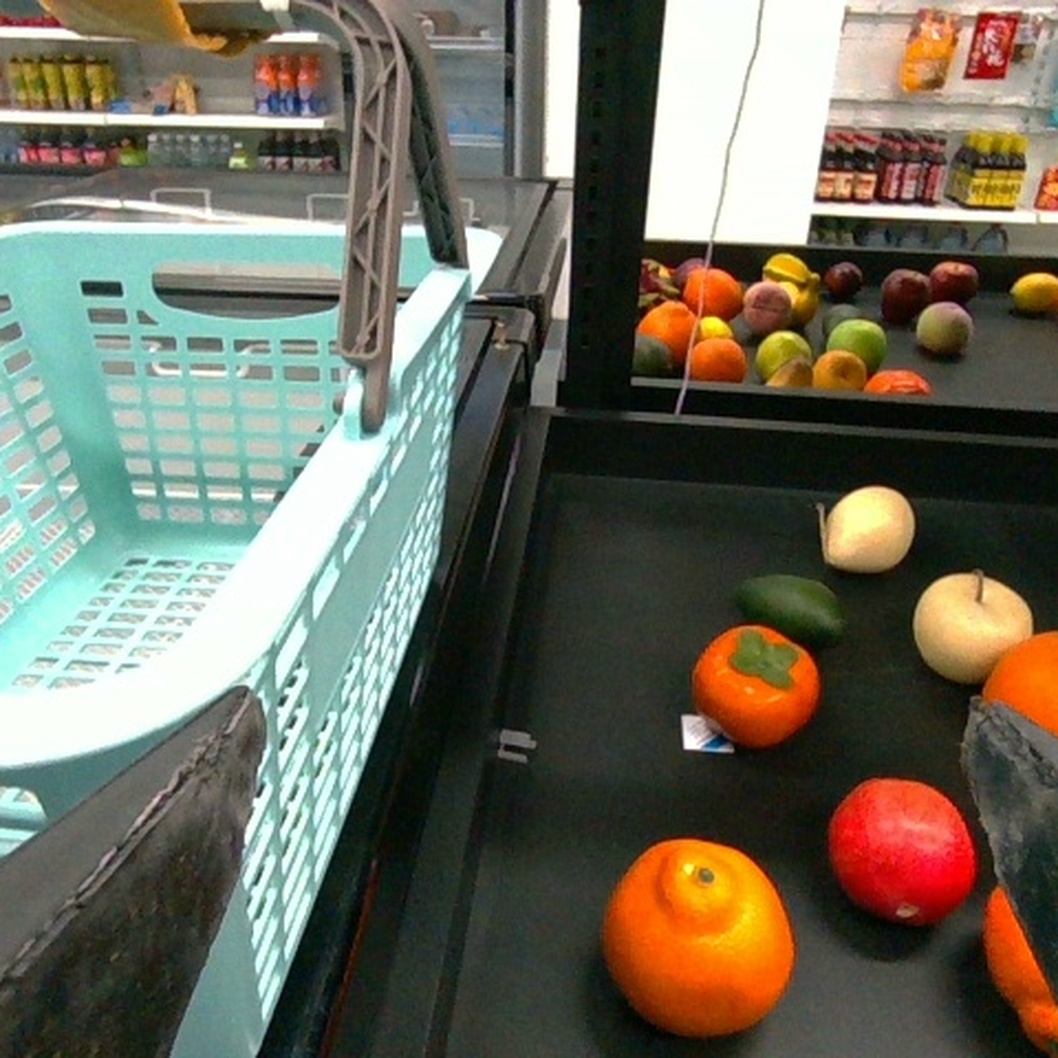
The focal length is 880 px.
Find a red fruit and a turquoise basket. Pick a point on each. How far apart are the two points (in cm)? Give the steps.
Red fruit: at (904, 847), depth ≈ 48.8 cm
Turquoise basket: at (120, 441), depth ≈ 51.8 cm
Gap in the image plane ≈ 50.8 cm
Depth gap = 51.8 − 48.8 = 3.0 cm
Distance = √(gap in the image plane² + depth gap²) = √(50.8² + 3.0²) = 50.9 cm
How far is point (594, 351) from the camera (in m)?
0.929
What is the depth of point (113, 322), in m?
0.487
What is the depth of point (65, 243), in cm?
46.6
